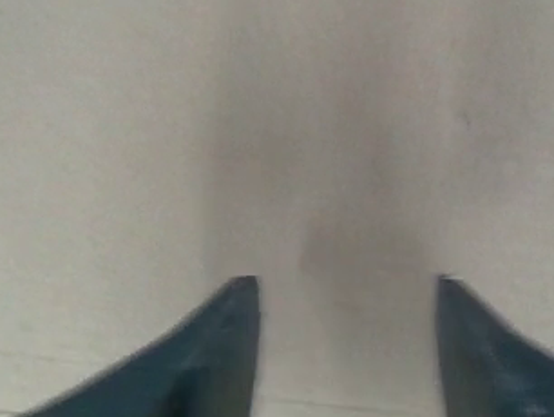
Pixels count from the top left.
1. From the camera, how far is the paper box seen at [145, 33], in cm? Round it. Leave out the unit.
21
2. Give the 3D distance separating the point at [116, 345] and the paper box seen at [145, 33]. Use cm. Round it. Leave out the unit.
9
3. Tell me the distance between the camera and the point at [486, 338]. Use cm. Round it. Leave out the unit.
10
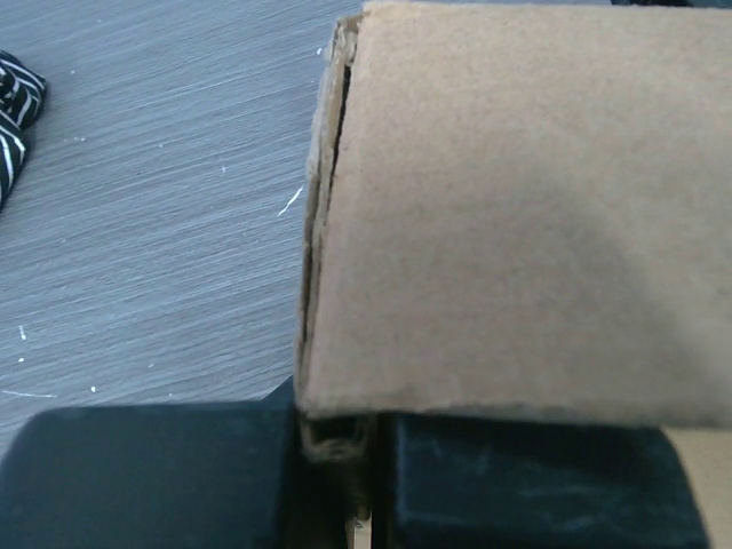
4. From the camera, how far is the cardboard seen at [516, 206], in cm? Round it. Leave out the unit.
6
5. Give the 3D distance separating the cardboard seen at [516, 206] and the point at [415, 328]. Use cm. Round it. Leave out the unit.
2
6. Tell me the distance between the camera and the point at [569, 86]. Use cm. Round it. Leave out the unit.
7
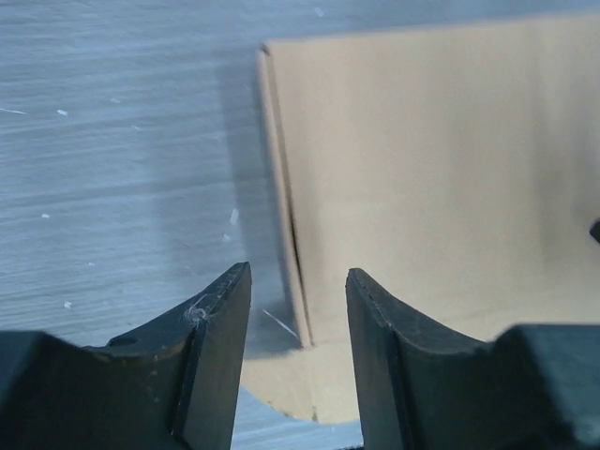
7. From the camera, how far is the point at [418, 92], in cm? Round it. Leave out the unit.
22
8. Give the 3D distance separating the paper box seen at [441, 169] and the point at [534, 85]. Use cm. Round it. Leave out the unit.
8
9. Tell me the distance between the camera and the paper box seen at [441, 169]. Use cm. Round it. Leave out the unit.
22
